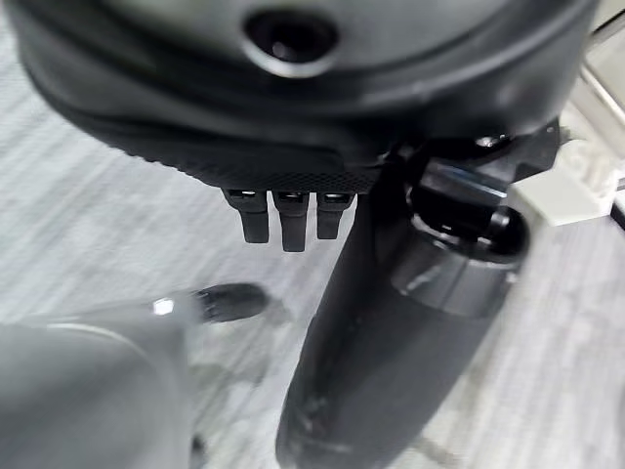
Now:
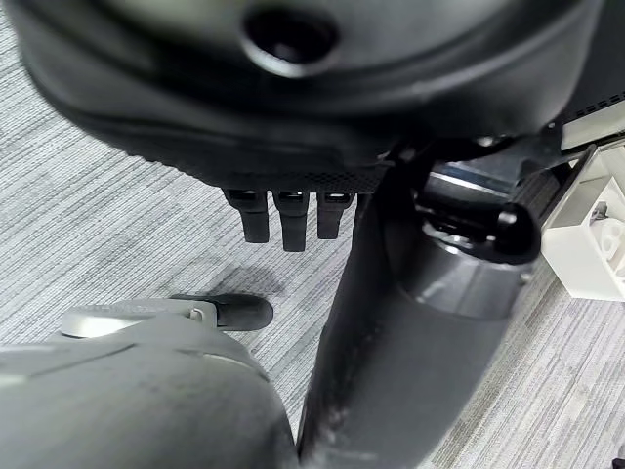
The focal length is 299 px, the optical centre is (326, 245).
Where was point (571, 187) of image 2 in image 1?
hidden
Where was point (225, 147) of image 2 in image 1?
on the gripper
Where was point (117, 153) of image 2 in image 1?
[77, 167]
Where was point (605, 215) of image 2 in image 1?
[567, 138]
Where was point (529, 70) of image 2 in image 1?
on the gripper
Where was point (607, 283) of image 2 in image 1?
[584, 202]
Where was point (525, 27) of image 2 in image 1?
on the gripper
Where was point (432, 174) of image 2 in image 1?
moved
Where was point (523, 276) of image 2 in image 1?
on the gripper
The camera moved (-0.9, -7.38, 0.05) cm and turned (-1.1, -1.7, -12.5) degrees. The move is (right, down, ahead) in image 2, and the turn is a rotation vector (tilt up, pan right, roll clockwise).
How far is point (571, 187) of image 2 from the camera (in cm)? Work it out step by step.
Same point in image 1: hidden, so can't triangulate
Depth by eye ~ 65.4 cm
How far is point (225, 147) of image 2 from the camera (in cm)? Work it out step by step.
Same point in image 1: it moves with the camera, so can't triangulate
Depth by eye ~ 6.0 cm
